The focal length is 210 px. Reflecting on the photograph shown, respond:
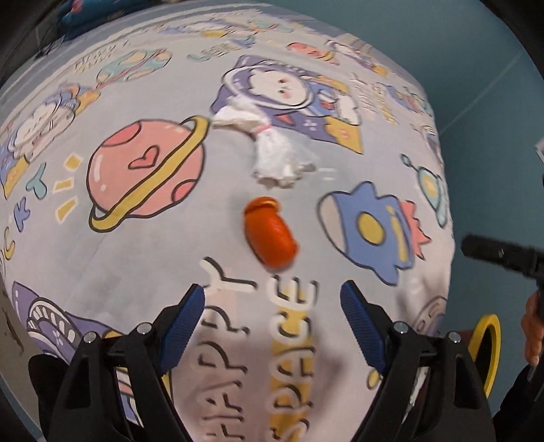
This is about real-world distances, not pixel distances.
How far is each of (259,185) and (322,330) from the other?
16.3 cm

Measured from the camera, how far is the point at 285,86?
0.32 meters

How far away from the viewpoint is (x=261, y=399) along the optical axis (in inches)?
5.48

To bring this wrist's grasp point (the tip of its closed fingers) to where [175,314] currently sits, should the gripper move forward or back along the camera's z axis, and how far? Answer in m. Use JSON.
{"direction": "back", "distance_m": 0.048}

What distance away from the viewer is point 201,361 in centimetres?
14.1

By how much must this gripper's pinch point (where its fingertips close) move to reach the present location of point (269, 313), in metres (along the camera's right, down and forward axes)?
(-0.002, 0.038, 0.044)

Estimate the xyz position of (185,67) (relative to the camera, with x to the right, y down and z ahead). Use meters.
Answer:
(-0.165, -0.312, 0.281)

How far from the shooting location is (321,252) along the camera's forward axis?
0.21 m

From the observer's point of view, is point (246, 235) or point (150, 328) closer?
point (150, 328)

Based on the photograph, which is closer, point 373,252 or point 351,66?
point 373,252

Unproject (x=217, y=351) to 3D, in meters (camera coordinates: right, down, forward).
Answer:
(-0.045, 0.099, 0.149)

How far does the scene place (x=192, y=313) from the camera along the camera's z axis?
9.8 cm

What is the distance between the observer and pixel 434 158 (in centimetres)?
39.6

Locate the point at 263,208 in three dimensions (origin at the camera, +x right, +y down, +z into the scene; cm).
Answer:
(-0.7, -1.9, 17.4)

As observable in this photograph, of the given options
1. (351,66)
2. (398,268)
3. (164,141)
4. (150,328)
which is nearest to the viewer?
(150,328)

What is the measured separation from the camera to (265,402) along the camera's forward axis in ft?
0.46

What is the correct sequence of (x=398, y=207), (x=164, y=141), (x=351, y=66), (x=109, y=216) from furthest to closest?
1. (x=351, y=66)
2. (x=398, y=207)
3. (x=164, y=141)
4. (x=109, y=216)

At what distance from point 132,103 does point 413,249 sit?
1.570ft

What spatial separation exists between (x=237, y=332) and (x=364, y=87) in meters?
0.59

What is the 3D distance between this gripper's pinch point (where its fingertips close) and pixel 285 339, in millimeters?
74

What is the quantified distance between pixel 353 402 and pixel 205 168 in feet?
1.00

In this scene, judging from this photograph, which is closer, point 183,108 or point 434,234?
point 183,108

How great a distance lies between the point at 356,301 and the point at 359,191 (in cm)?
20.4

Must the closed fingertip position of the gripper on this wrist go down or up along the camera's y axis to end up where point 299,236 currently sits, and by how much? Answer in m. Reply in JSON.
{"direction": "up", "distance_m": 0.029}

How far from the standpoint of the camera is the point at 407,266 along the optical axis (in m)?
0.24

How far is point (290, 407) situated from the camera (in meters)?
0.14

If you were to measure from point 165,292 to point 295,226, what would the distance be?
141 millimetres
